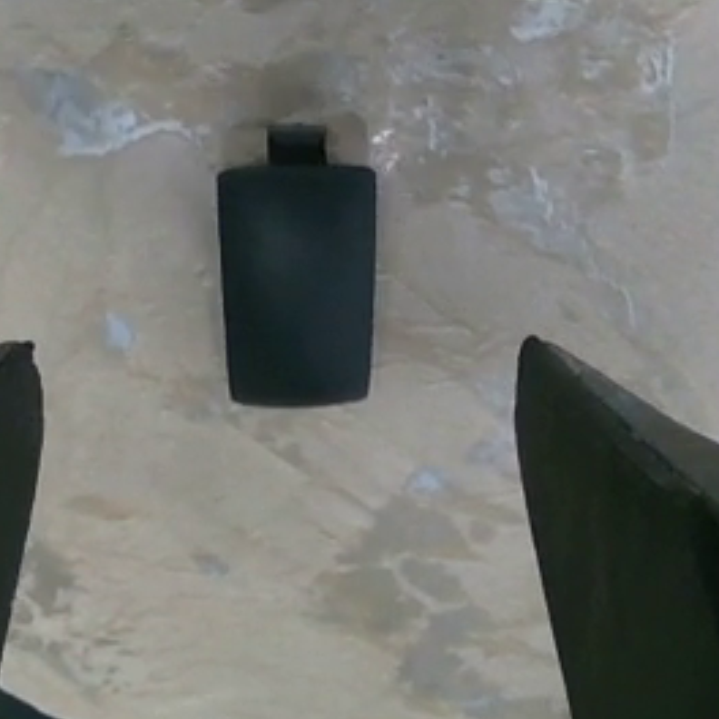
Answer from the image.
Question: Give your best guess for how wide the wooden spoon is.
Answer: wooden spoon not visible

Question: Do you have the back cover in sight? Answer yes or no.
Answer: yes

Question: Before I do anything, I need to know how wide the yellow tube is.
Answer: yellow tube not visible

